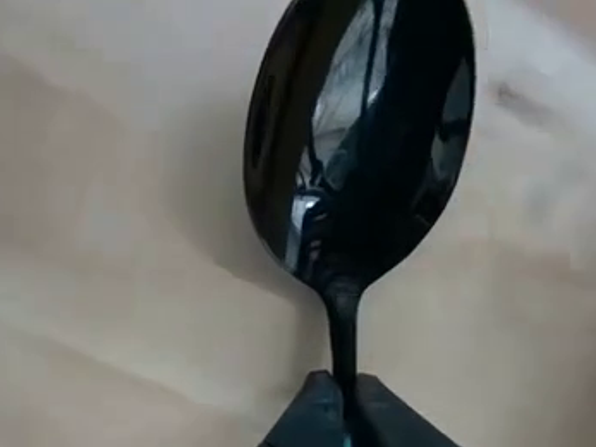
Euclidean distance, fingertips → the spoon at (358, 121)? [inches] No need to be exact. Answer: 2
